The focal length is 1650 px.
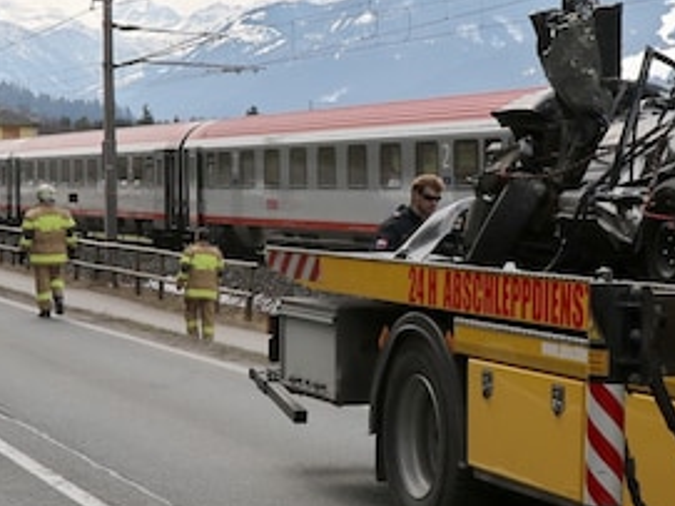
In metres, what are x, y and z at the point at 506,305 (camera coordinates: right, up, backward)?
(0.77, -0.24, -7.47)

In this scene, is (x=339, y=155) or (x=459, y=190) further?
(x=339, y=155)

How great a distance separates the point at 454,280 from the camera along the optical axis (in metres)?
8.04

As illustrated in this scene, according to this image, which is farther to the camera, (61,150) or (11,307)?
(61,150)

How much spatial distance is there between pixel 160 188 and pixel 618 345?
38.5 metres

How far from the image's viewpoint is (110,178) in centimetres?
3321

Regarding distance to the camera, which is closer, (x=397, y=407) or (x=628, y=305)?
(x=628, y=305)

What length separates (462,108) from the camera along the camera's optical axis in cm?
2753

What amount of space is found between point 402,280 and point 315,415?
472 cm

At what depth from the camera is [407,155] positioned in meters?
28.7

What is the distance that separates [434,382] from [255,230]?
29031mm

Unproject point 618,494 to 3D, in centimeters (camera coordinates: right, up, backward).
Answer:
(88, -76, -511)

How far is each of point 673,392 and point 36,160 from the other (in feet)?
163

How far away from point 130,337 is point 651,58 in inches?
485

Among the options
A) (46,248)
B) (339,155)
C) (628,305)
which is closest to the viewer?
(628,305)

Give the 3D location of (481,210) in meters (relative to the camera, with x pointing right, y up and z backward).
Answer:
(0.82, 0.24, -9.33)

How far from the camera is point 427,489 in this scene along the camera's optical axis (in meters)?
8.46

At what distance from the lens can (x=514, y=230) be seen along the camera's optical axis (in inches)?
349

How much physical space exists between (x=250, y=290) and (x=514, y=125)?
46.8 ft

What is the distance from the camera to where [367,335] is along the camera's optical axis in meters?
9.46

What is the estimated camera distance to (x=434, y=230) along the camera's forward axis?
996 centimetres

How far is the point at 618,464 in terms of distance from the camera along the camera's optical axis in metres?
5.08

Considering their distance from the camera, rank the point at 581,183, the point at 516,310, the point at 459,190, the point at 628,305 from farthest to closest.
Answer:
1. the point at 459,190
2. the point at 581,183
3. the point at 516,310
4. the point at 628,305
